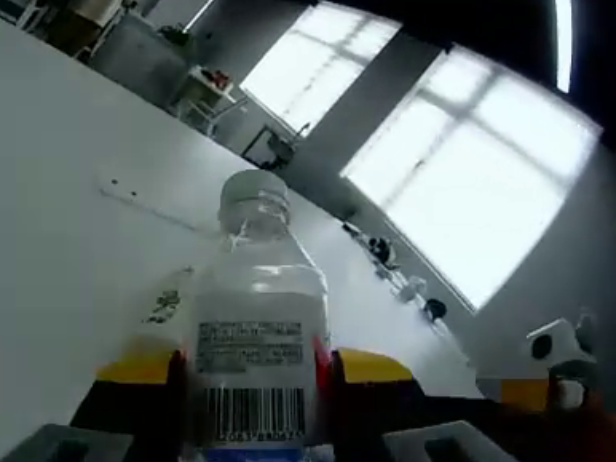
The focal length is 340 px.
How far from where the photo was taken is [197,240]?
48.9cm

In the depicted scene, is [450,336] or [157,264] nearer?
[157,264]

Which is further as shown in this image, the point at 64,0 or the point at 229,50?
the point at 229,50

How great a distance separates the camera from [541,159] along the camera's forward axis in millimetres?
2151

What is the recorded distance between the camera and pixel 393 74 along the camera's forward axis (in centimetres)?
309.3

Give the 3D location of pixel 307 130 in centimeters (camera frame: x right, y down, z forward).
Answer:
(0.7, -105.7, 345.7)

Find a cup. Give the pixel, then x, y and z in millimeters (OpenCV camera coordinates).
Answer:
[166, 304], at (-114, 62, 256)

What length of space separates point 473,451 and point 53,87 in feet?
2.407

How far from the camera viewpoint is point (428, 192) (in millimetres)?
2683

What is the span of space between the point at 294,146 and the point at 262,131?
37.0cm

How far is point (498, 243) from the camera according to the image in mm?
2262

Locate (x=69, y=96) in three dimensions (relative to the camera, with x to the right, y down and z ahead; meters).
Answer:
(-0.453, -0.256, 0.491)

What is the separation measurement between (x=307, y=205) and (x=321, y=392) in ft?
4.492

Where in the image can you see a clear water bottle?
(252, 304)

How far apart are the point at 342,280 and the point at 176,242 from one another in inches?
22.30

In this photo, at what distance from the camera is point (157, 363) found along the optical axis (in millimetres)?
91

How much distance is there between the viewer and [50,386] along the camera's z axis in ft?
0.520

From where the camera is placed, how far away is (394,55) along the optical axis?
313.1 cm

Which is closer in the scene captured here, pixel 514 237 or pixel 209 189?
pixel 209 189
